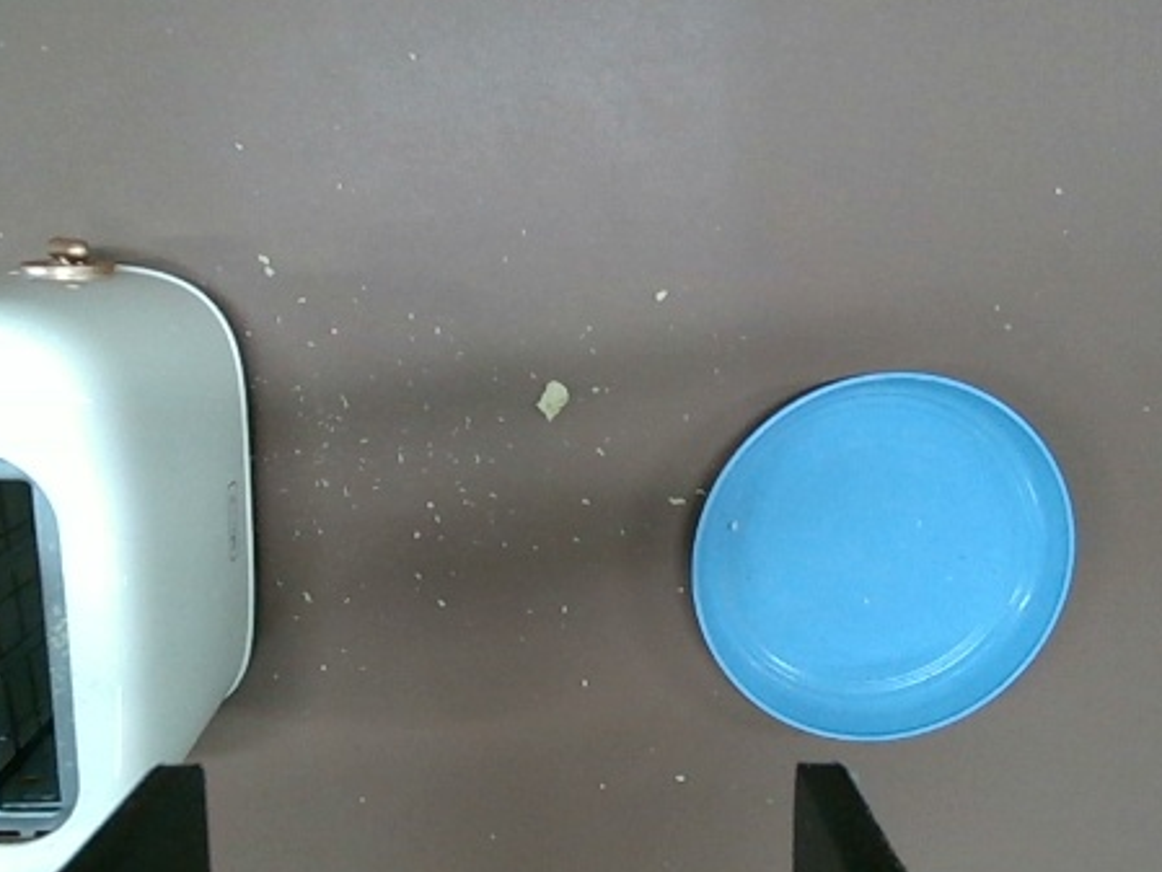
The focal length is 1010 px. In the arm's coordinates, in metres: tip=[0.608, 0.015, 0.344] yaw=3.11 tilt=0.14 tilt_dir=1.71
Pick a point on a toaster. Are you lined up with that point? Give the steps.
Toaster: pixel (55, 410)
Going straight down, the gripper lands at: (530, 375)
Error right in the image ≈ -0.160 m
Error up in the image ≈ 0.023 m, after correcting for the viewing angle (in raw pixels, the point is below the landing spot)
Image right, in the arm's axes = (cos(yaw), sin(yaw)) = (cos(3.11), sin(3.11)) = (-1.000, 0.032)
Image up, in the arm's axes = (-sin(yaw), cos(yaw)) = (-0.032, -1.000)
Move = error right * image right + error up * image up = -0.160 * (-1.000, 0.032) + 0.023 * (-0.032, -1.000) = (0.159, -0.028) m
New position = tip + move = (0.608, 0.015) + (0.159, -0.028) = (0.767, -0.013) m
Length of the move = sqrt(0.159^2 + (-0.028)^2) = 0.161 m
Lined up (within 0.02 m)? 0.161 >= 0.02, so no
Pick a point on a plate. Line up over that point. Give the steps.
Plate: pixel (883, 552)
Going straight down, the gripper lands at: (530, 375)
Error right in the image ≈ 0.184 m
Error up in the image ≈ -0.097 m
Image right, in the arm's axes = (cos(yaw), sin(yaw)) = (cos(3.11), sin(3.11)) = (-1.000, 0.032)
Image up, in the arm's axes = (-sin(yaw), cos(yaw)) = (-0.032, -1.000)
Move = error right * image right + error up * image up = 0.184 * (-1.000, 0.032) + (-0.097) * (-0.032, -1.000) = (-0.181, 0.103) m
New position = tip + move = (0.608, 0.015) + (-0.181, 0.103) = (0.427, 0.118) m
Length of the move = sqrt((-0.181)^2 + 0.103^2) = 0.208 m
Lined up before moving (within 0.02 m)? 0.208 >= 0.02, so no
